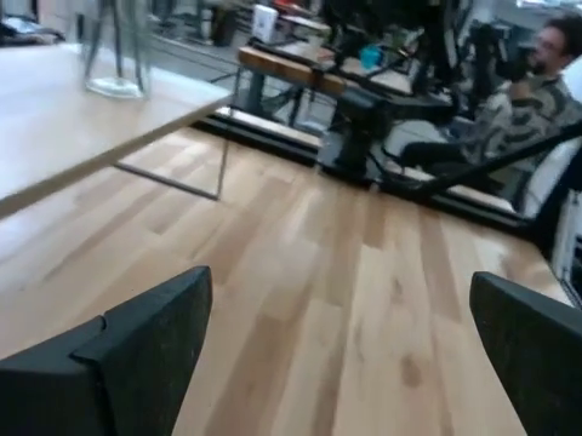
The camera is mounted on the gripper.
how far ahead of the gripper tips is the vase at (115, 29) along its axis
I need it in millimetres.
268 mm
Horizontal alignment with the vase at (115, 29) requires moving which way, left or right?
Left
